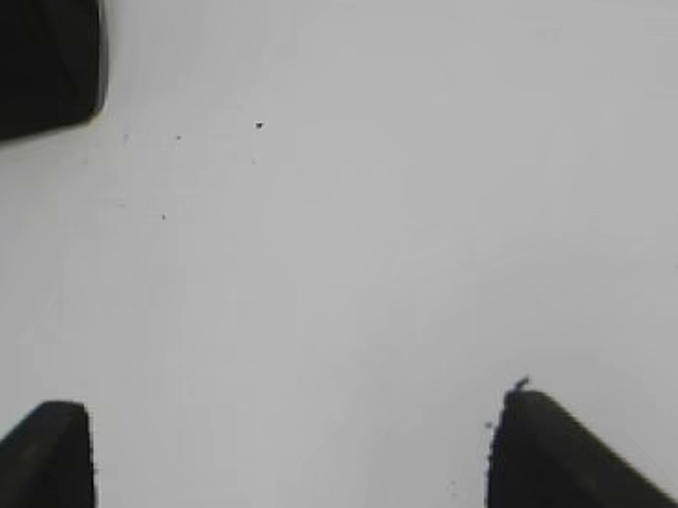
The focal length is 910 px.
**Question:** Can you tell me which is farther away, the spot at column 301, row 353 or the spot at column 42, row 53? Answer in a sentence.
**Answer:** That's the spot at column 42, row 53.

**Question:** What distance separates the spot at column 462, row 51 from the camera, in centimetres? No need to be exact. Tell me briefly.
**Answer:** Around 46 cm.

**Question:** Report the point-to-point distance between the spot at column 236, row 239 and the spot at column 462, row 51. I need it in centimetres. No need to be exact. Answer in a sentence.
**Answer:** It comes to 15 cm.

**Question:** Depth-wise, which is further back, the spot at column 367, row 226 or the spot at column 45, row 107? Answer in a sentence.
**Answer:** It's the spot at column 45, row 107.

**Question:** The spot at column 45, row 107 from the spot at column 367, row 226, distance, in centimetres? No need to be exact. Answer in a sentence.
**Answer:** I'd say 19 cm.

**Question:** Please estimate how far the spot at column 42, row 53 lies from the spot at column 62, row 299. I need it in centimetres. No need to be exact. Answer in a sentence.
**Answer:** That's roughly 13 cm.

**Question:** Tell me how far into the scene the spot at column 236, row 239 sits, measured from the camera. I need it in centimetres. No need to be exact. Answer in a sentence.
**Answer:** The depth is 41 cm.

